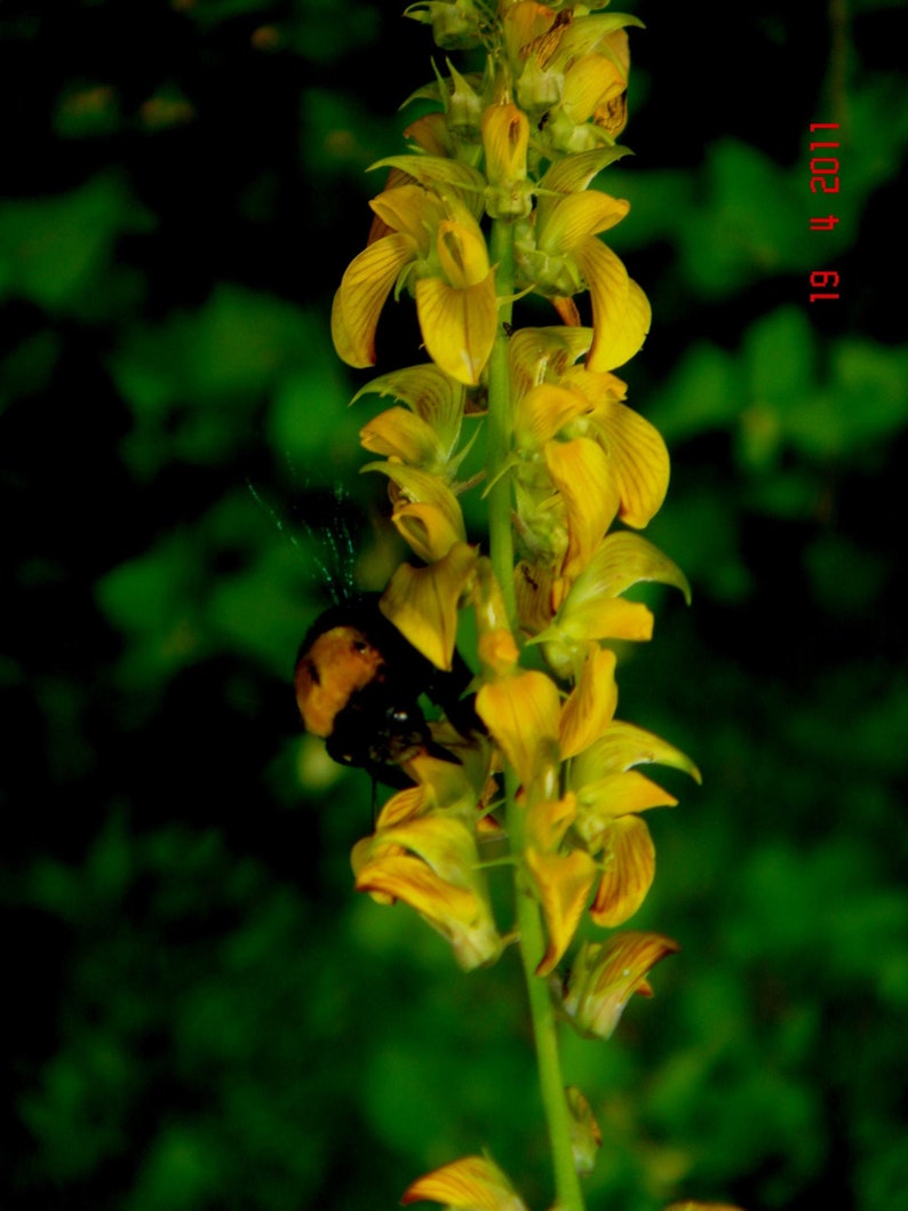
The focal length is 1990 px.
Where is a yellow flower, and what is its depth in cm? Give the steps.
Position in the image: (620, 812)
Endpoints: (613, 925), (627, 724)
Apparent size = sqrt((627 - 613)^2 + (925 - 724)^2) = 201 px
True size: about 2.3 cm
Depth = focal length * true size / apparent size = 1990 * 2.3 / 201 = 22.8 cm
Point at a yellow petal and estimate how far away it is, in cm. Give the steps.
Position in the image: (626, 446)
Endpoints: (589, 371), (655, 512)
Apparent size = sqrt((655 - 589)^2 + (512 - 371)^2) = 156 px
True size: about 1.8 cm
Depth = focal length * true size / apparent size = 1990 * 1.8 / 156 = 23.0 cm
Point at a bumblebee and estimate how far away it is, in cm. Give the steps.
Position in the image: (375, 691)
Endpoints: (310, 628), (455, 758)
Apparent size = sqrt((455 - 310)^2 + (758 - 628)^2) = 195 px
True size: about 2.4 cm
Depth = focal length * true size / apparent size = 1990 * 2.4 / 195 = 24.5 cm
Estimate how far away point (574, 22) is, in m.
0.223
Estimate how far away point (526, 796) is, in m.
0.221
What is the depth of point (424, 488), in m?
0.225
